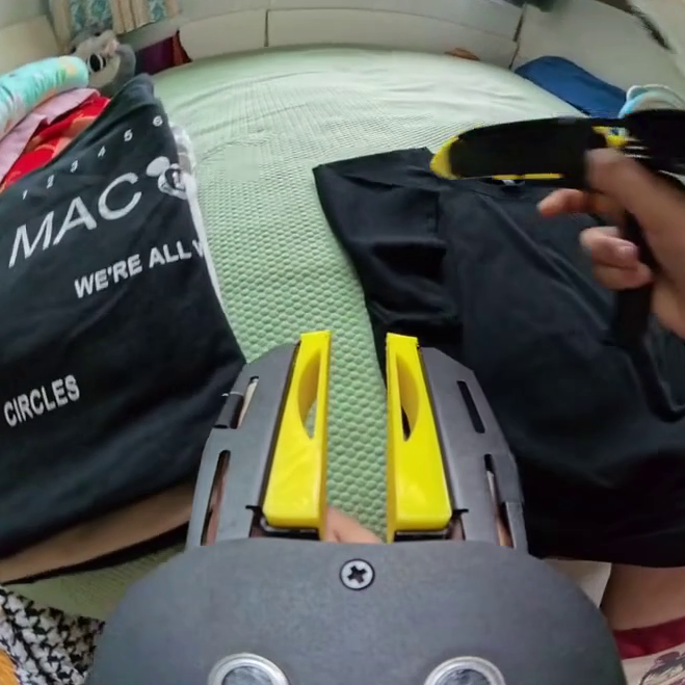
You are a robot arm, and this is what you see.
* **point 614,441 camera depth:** 20 centimeters
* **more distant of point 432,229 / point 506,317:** point 432,229
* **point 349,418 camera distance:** 23 centimeters
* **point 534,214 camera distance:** 34 centimeters
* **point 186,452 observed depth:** 15 centimeters
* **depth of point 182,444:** 15 centimeters
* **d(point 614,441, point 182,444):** 37 centimeters
